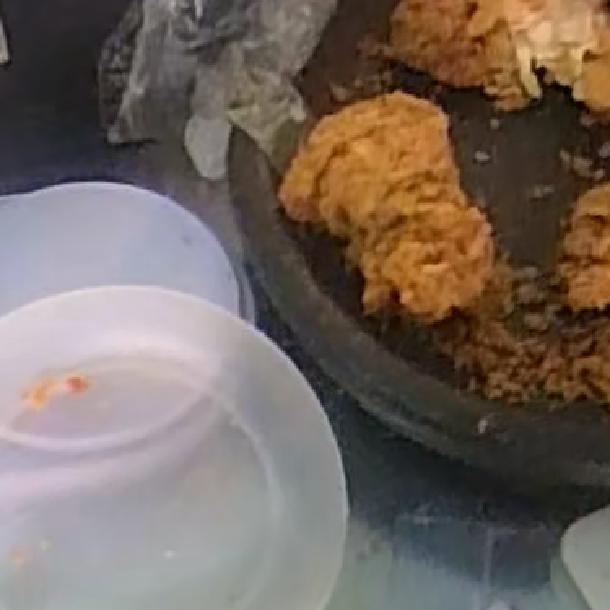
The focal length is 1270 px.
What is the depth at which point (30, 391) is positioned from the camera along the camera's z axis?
1.567 ft

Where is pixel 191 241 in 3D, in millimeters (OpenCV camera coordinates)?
(-47, -26, 536)

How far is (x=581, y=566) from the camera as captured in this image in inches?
18.97

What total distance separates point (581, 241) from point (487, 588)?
0.144 meters

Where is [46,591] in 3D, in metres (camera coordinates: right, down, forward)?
(-0.095, 0.105, 0.466)

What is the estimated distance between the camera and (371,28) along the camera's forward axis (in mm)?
558

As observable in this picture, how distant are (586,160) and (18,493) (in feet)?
0.916

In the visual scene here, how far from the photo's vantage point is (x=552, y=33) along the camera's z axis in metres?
0.555

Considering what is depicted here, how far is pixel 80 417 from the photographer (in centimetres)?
48.3

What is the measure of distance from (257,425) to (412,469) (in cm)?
6.9

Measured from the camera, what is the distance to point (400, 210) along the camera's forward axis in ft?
1.580

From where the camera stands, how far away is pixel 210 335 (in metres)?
0.470

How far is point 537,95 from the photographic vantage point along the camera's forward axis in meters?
0.569

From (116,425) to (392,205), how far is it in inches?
5.27

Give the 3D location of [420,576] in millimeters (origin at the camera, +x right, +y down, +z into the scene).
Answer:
(45, 107, 491)

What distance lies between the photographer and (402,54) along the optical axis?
1.860 ft

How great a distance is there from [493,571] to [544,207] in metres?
0.160
